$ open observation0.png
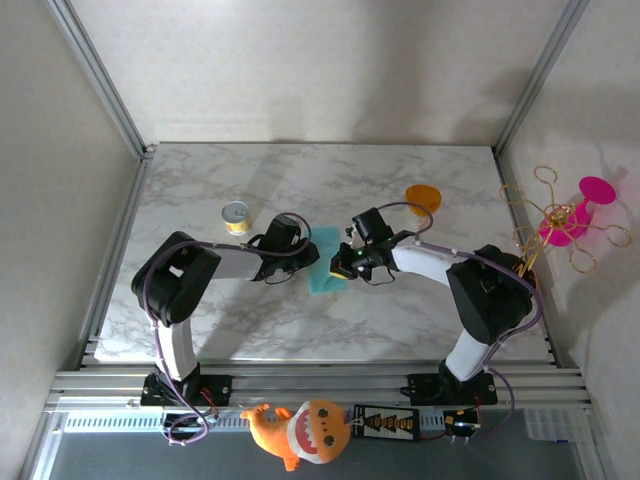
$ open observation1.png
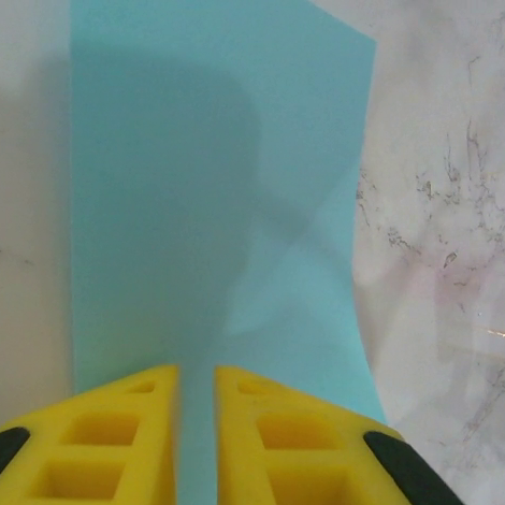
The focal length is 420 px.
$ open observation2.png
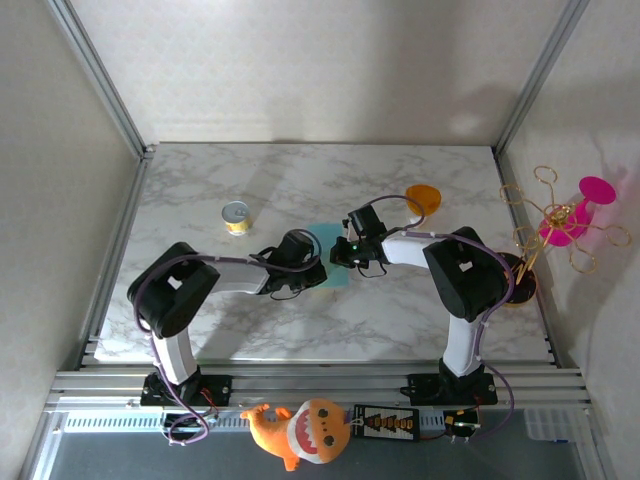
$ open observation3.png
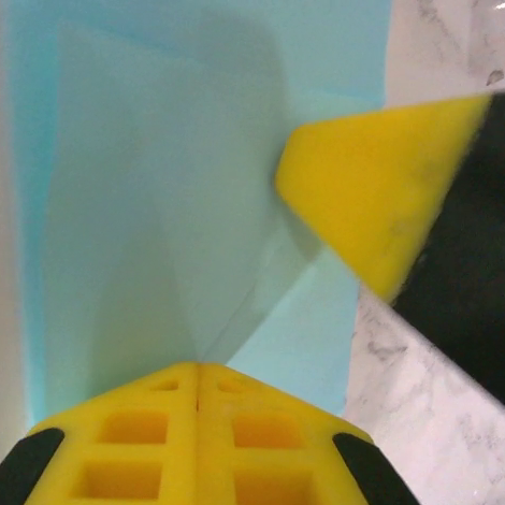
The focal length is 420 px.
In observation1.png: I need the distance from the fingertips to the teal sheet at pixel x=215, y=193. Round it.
about 0.04 m

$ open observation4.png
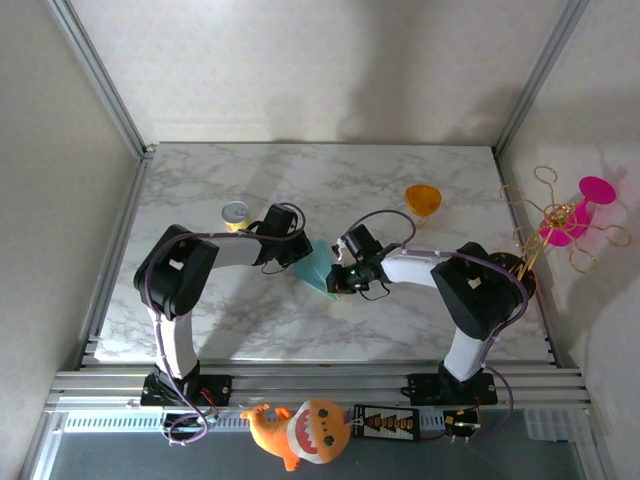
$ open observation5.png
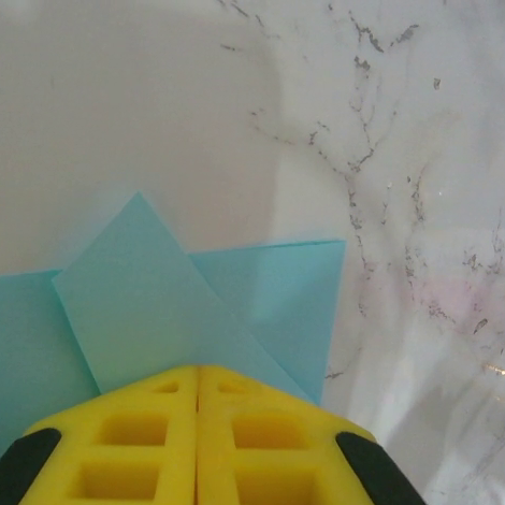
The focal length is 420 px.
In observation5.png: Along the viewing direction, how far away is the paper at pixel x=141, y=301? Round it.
about 0.08 m

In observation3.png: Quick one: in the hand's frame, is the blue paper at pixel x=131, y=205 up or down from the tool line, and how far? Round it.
0.04 m up

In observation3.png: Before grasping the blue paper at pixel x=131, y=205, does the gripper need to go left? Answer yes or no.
yes

